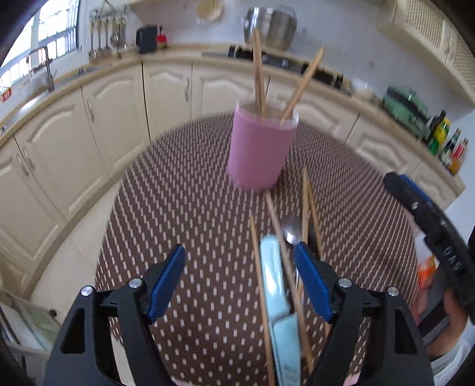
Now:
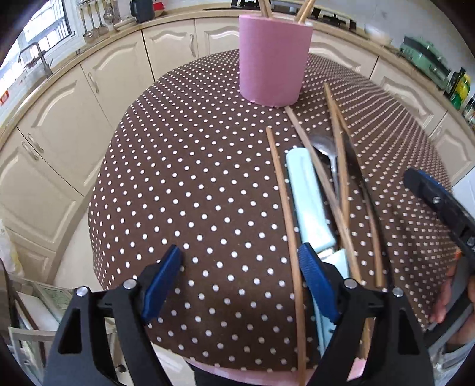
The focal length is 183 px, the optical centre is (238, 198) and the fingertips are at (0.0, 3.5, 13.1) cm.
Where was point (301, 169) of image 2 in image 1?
[271, 258]
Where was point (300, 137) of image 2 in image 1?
[273, 227]
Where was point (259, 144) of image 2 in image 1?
[241, 232]
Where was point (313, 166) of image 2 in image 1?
[280, 255]
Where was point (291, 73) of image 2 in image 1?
[271, 166]
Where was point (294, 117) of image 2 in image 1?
[271, 206]
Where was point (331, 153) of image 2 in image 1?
[297, 241]
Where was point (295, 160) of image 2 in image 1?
[267, 251]
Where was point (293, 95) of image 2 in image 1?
[273, 179]
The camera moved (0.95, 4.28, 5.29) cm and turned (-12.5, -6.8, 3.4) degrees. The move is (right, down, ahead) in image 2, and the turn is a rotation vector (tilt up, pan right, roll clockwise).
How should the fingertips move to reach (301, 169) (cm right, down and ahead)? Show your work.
In image 1: (271, 258)
Lens distortion: too large to triangulate
Depth ≈ 14.0 cm
Right of the camera ≈ 5.1 cm
Down from the camera ≈ -2.3 cm
Offset = (right, down, depth) - fingertips = (5.1, -2.3, 14.0) - (0.0, 3.5, 13.1) = (5.1, -5.8, 0.9) cm
Between the fingers? no
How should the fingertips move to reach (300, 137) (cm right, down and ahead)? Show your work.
In image 1: (273, 227)
Lens distortion: too large to triangulate
Depth ≈ 16.3 cm
Right of the camera ≈ 6.0 cm
Down from the camera ≈ -5.9 cm
Offset = (right, down, depth) - fingertips = (6.0, -5.9, 16.3) - (0.0, 3.5, 13.1) = (6.0, -9.4, 3.2) cm
Between the fingers? no
